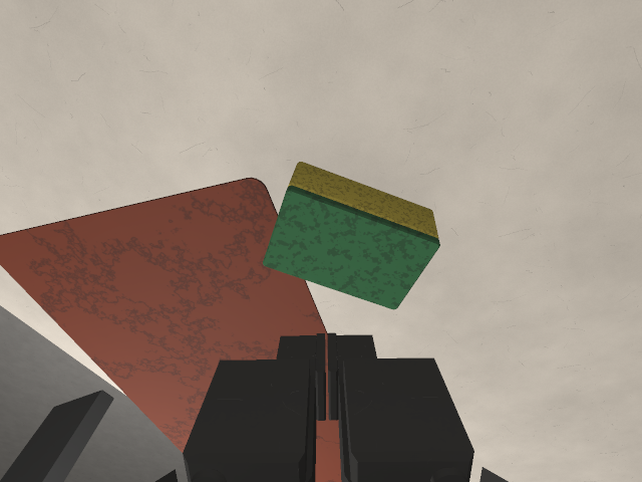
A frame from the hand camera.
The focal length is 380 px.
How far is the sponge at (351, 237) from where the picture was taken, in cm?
22.7 centimetres
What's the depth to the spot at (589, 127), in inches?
8.4 inches
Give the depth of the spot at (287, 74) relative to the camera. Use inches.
8.5 inches
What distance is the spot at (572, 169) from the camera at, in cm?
22.8 centimetres
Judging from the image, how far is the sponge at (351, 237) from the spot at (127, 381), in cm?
34.6 centimetres
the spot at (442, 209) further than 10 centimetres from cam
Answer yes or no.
Yes
